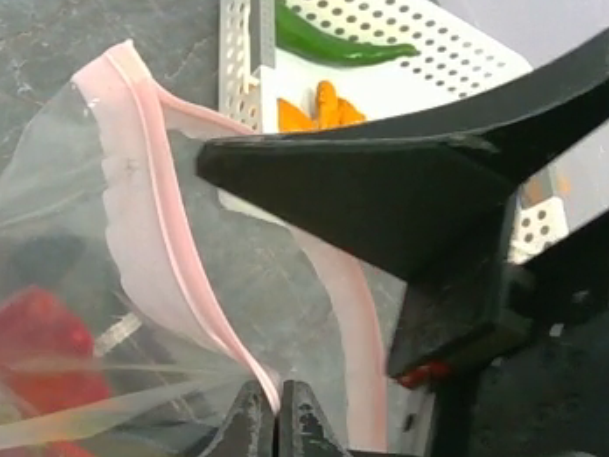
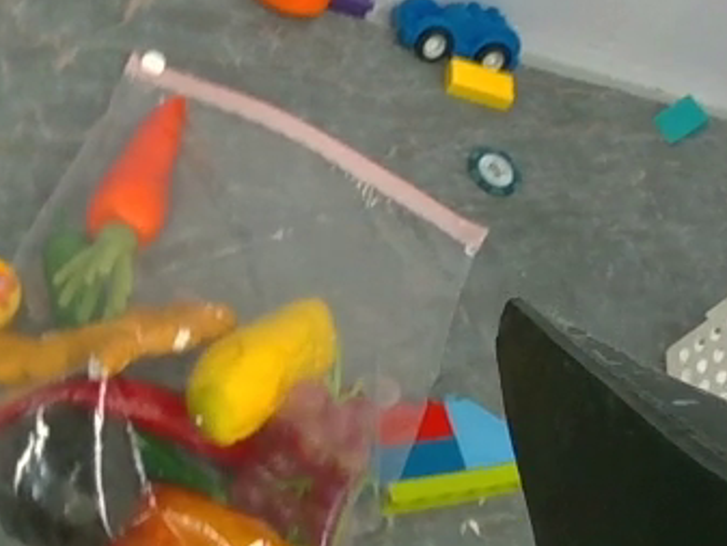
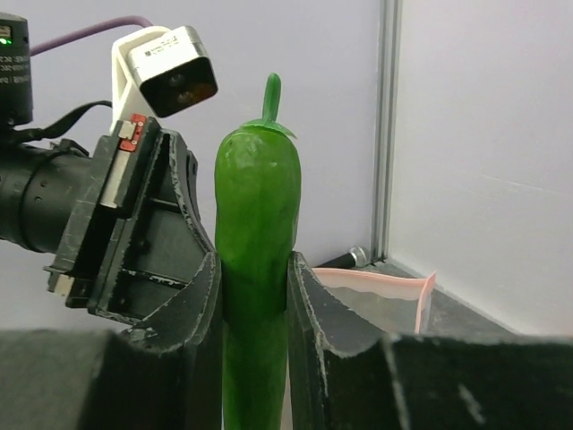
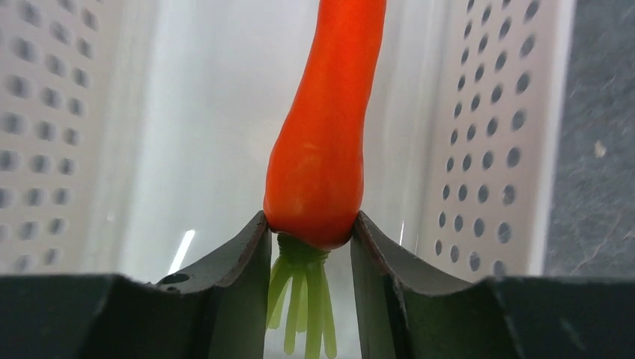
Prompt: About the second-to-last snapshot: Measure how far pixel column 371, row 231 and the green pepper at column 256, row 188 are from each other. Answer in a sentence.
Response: Pixel column 371, row 231 and the green pepper at column 256, row 188 are 85.9 cm apart.

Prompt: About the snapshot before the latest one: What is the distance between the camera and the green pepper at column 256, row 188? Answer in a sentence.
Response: The range from the camera to the green pepper at column 256, row 188 is 12.0 cm.

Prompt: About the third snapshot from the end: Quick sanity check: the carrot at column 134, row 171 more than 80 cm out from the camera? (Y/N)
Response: N.

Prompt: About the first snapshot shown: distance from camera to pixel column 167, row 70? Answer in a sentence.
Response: Pixel column 167, row 70 has a depth from the camera of 54.8 cm.

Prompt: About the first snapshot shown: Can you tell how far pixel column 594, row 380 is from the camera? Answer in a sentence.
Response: Measured from the camera, pixel column 594, row 380 is 14.5 cm away.

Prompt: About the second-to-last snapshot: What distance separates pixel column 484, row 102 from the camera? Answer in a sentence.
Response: The distance from the camera to pixel column 484, row 102 is 65.5 cm.

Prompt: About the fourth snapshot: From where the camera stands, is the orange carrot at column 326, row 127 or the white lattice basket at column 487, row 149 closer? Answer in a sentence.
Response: From the camera's viewpoint, the closer of the orange carrot at column 326, row 127 and the white lattice basket at column 487, row 149 is the orange carrot.

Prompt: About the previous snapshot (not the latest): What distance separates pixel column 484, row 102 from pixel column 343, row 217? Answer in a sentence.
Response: The direct distance between pixel column 484, row 102 and pixel column 343, row 217 works out to 36.4 cm.

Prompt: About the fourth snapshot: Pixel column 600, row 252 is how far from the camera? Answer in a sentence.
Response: Relative to the camera, pixel column 600, row 252 sits at a depth of 20.2 cm.

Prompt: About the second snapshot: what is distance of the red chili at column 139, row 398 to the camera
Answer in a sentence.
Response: The range from the camera to the red chili at column 139, row 398 is 41.9 cm.

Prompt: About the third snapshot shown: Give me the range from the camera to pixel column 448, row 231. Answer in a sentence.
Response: The z-distance from the camera to pixel column 448, row 231 is 77.1 cm.

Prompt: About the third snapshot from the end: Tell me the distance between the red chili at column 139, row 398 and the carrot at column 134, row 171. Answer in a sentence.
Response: The straight-line distance between the red chili at column 139, row 398 and the carrot at column 134, row 171 is 15.0 cm.

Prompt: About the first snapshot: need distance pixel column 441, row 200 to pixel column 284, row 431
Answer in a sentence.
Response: A string stretched from pixel column 441, row 200 to pixel column 284, row 431 would measure 11.6 cm.

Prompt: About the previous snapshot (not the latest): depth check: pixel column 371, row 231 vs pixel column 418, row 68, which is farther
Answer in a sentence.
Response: For pixel column 371, row 231 versus pixel column 418, row 68, the deeper object is pixel column 371, row 231.

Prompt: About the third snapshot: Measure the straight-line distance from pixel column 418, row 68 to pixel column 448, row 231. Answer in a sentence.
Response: Between pixel column 418, row 68 and pixel column 448, row 231, the distance is 31.9 cm.

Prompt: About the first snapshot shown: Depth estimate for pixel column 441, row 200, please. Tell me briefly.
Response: Pixel column 441, row 200 sits 21.4 cm from the camera.

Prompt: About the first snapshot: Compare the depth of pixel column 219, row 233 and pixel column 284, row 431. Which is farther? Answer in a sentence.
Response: Between pixel column 219, row 233 and pixel column 284, row 431, the one lying at greater depth is pixel column 219, row 233.

